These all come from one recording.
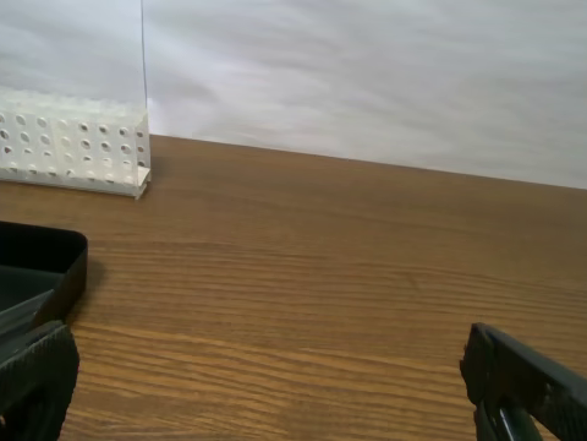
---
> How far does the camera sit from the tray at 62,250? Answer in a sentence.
The depth at the tray at 62,250 is 12.6 inches.
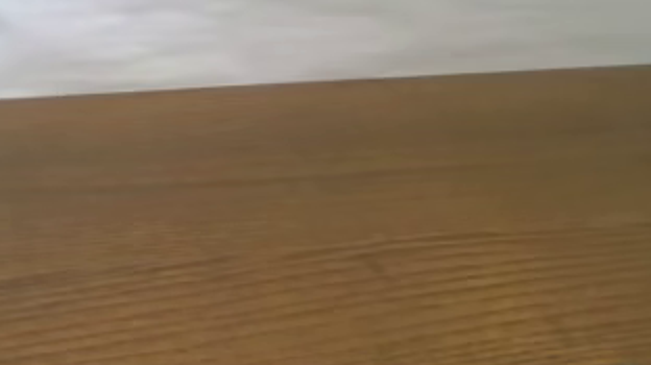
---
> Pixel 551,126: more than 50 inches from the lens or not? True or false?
false
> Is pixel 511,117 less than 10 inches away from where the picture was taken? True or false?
false
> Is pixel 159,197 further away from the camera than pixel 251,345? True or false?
true
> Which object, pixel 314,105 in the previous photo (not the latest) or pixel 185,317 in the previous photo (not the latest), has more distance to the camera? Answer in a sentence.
Depth comparison of pixel 314,105 in the previous photo (not the latest) and pixel 185,317 in the previous photo (not the latest): the farther is pixel 314,105 in the previous photo (not the latest).
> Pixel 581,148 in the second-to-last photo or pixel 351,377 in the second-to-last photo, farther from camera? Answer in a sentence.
Of pixel 581,148 in the second-to-last photo and pixel 351,377 in the second-to-last photo, the one with the larger depth is pixel 581,148 in the second-to-last photo.
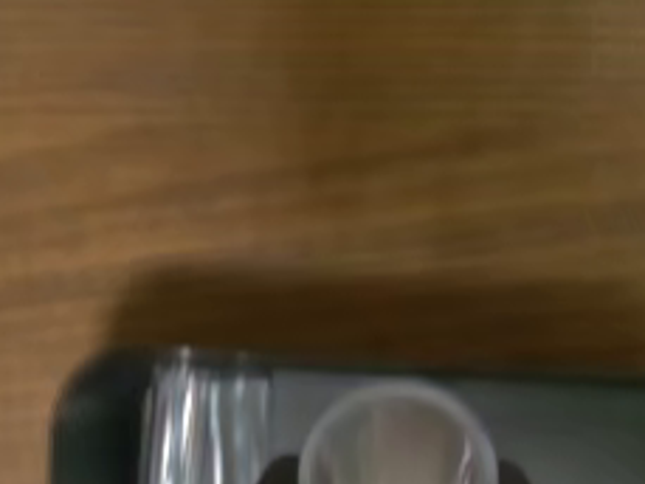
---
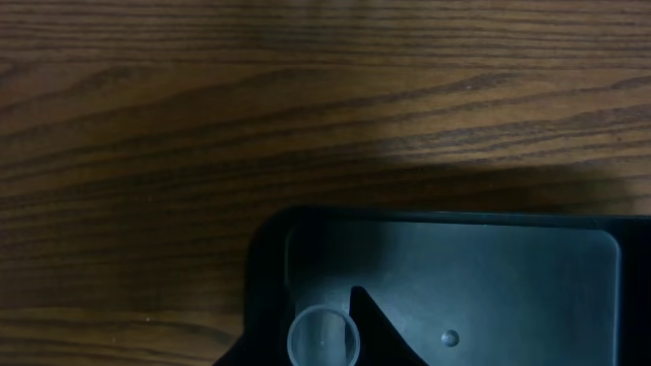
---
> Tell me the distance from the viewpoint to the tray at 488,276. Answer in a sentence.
From where the picture was taken, the tray at 488,276 is about 6.4 inches away.
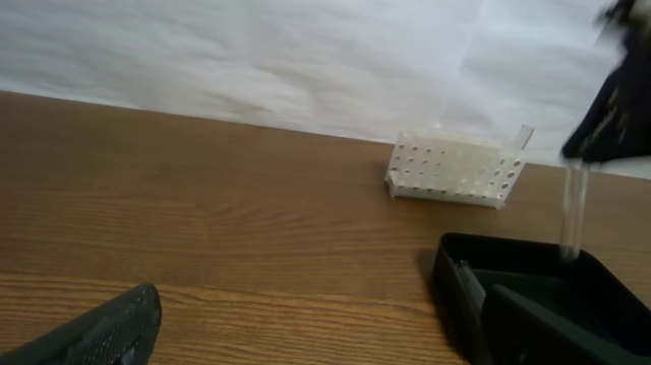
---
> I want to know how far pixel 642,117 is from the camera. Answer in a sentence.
From the viewpoint of this photo, pixel 642,117 is 9.0 inches away.
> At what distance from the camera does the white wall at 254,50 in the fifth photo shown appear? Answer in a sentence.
The estimated depth of the white wall at 254,50 in the fifth photo shown from the camera is 21.7 inches.
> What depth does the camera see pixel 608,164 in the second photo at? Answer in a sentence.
The camera sees pixel 608,164 in the second photo at a depth of 21.4 inches.
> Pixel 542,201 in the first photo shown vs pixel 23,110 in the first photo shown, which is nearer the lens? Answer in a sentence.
Measured from the camera, the closer of pixel 542,201 in the first photo shown and pixel 23,110 in the first photo shown is pixel 23,110 in the first photo shown.
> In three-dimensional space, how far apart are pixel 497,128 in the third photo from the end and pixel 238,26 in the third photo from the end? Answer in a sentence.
Measured in 3D, the distance from pixel 497,128 in the third photo from the end to pixel 238,26 in the third photo from the end is 3.4 inches.
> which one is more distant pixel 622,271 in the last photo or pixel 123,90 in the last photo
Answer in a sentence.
Between pixel 123,90 in the last photo and pixel 622,271 in the last photo, the one that lies farther from the camera is pixel 123,90 in the last photo.
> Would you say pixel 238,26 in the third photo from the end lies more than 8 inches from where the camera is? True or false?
true
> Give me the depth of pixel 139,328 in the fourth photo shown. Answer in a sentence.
From where the picture was taken, pixel 139,328 in the fourth photo shown is about 6.4 inches away.
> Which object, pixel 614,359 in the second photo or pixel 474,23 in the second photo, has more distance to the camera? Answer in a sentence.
Between pixel 614,359 in the second photo and pixel 474,23 in the second photo, the object deeper in the scene is pixel 474,23 in the second photo.
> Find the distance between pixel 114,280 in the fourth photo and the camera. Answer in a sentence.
Pixel 114,280 in the fourth photo sits 6.4 inches from the camera.
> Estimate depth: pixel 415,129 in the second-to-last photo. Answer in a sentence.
The camera is separated from pixel 415,129 in the second-to-last photo by 6.5 inches.
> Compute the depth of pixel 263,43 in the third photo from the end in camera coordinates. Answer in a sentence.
The distance from the camera to pixel 263,43 in the third photo from the end is 11.2 inches.
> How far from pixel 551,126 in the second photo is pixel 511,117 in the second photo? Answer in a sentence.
distance from pixel 511,117 in the second photo to pixel 551,126 in the second photo is roughly 1.3 inches
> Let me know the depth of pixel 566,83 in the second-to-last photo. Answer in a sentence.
Relative to the camera, pixel 566,83 in the second-to-last photo sits at a depth of 6.5 inches.
